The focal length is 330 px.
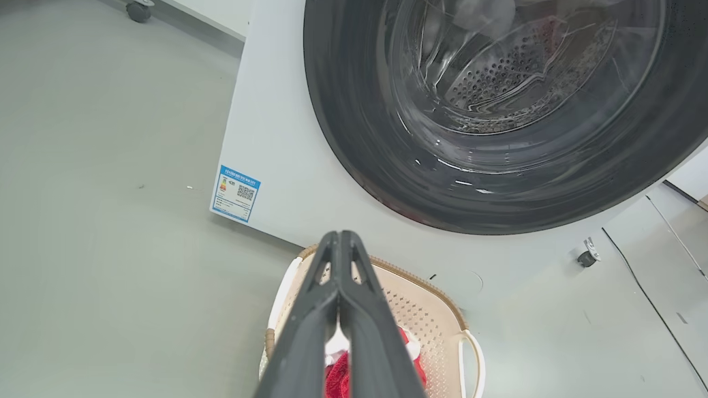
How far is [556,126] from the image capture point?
0.473 meters

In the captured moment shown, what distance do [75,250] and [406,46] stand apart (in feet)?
1.832

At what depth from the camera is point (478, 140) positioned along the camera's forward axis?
1.607 feet

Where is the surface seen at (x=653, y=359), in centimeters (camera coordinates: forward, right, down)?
(104.2, 99.0, 52.5)

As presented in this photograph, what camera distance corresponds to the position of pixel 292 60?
0.431m

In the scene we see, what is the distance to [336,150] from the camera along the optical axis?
18.47 inches

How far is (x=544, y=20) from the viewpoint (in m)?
0.410

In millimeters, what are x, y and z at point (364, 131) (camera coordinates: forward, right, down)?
(449, 14, -88)

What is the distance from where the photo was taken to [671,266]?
1.660 metres

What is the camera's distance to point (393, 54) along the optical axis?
16.49 inches

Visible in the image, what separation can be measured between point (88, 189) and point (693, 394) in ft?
5.869

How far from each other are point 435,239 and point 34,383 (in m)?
0.599

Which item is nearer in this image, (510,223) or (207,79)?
(510,223)

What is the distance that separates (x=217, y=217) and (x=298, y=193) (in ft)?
0.663

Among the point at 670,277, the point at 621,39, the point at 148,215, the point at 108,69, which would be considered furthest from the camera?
the point at 670,277

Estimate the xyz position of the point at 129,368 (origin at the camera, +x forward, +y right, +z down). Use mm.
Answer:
(398, -299, 225)

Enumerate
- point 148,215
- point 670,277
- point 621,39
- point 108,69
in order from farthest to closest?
1. point 670,277
2. point 108,69
3. point 148,215
4. point 621,39

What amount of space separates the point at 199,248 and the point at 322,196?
24.4 centimetres

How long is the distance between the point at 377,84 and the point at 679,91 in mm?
346

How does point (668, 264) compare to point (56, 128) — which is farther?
point (668, 264)

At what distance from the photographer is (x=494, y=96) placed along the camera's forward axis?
0.472m

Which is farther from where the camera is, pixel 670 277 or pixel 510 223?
pixel 670 277

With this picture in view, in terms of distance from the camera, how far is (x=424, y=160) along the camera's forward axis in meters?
0.473
